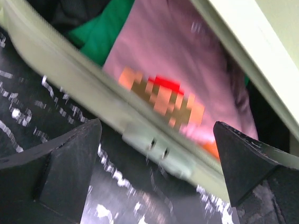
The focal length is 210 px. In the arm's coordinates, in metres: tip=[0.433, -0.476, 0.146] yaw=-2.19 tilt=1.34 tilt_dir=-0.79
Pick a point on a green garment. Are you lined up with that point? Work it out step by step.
Green garment: at (113, 24)
Spot straight below the gripper: (132, 137)
Offset right in the picture ≈ -0.021 m
Offset up in the picture ≈ 0.137 m
Picture right, in the arm's axes = (cos(yaw), sin(yaw)) = (cos(-2.19), sin(-2.19)) = (-0.580, -0.814)
Picture up, in the arm's axes = (-sin(yaw), cos(yaw)) = (0.814, -0.580)
Move = offset right · picture right + offset up · picture up = -0.021 · (-0.580, -0.814) + 0.137 · (0.814, -0.580) = (0.124, -0.062) m
New position = tip + move = (0.433, -0.476) + (0.124, -0.062) = (0.557, -0.538) m
Length of the move = √(0.124² + (-0.062)²) = 0.139 m
Lined up (within 0.02 m)? 0.139 ≥ 0.02, so no
